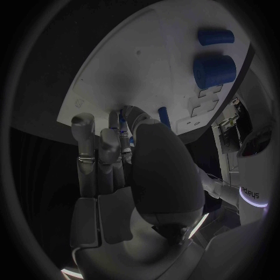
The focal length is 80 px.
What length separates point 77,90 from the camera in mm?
72

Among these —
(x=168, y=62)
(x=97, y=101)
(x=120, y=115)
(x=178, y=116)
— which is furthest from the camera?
(x=178, y=116)

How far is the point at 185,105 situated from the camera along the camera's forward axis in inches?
6.23

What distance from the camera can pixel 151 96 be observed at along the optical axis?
0.355ft

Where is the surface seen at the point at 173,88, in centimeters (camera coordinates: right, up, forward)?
(5.8, 6.8, 11.4)

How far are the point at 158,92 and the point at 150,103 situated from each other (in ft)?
0.07

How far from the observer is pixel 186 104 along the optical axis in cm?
15.5

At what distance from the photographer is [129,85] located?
8.7cm

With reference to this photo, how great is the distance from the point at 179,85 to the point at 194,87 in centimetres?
3.3

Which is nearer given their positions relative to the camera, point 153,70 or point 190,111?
point 153,70

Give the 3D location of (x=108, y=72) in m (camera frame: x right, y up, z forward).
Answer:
(-0.031, 0.056, 0.068)

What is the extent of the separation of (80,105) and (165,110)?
14.9 centimetres

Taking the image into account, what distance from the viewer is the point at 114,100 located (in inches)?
4.05

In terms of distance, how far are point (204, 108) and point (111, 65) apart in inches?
7.82

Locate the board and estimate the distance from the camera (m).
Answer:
[146, 52], 0.056 m

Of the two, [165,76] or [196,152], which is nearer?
[165,76]

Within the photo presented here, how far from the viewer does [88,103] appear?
0.367 ft

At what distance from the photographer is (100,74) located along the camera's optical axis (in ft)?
0.22
